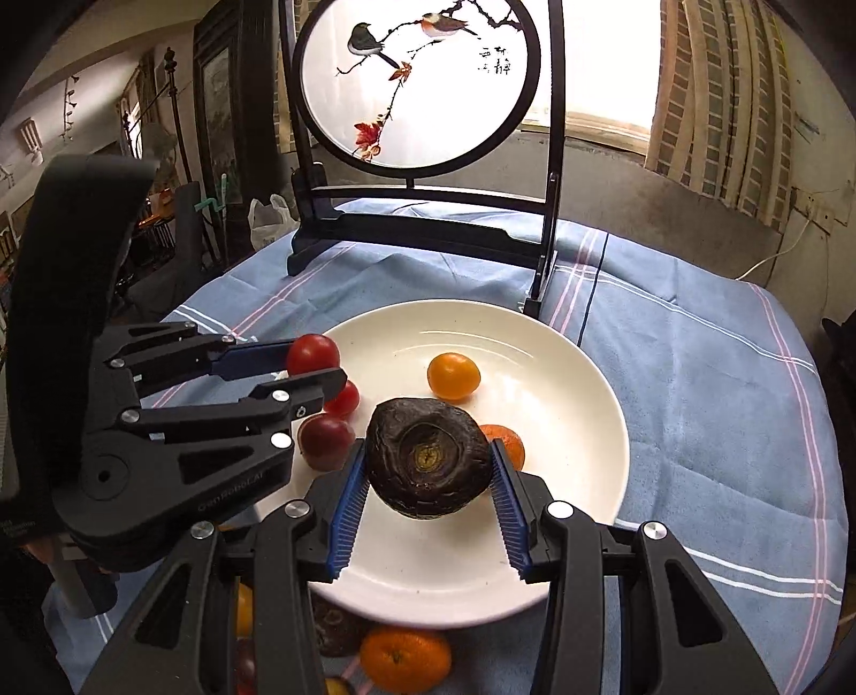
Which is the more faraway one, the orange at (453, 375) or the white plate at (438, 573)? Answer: the orange
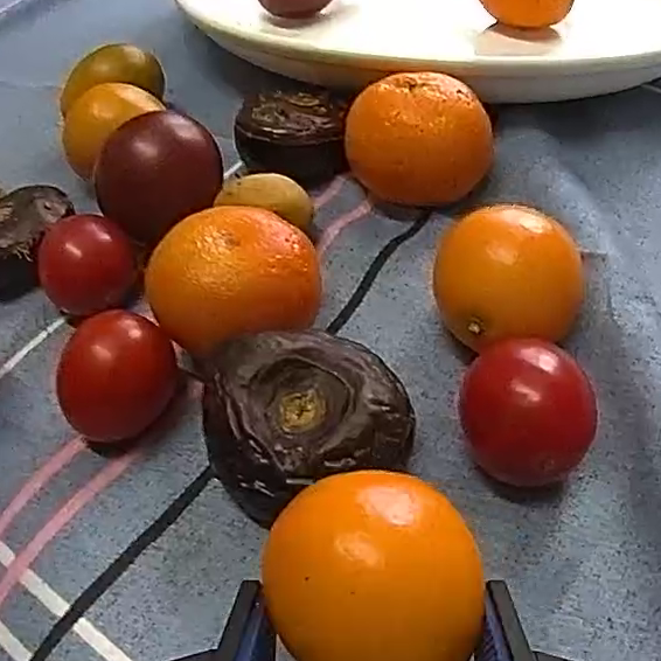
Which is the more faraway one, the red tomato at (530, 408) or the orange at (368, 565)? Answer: the red tomato
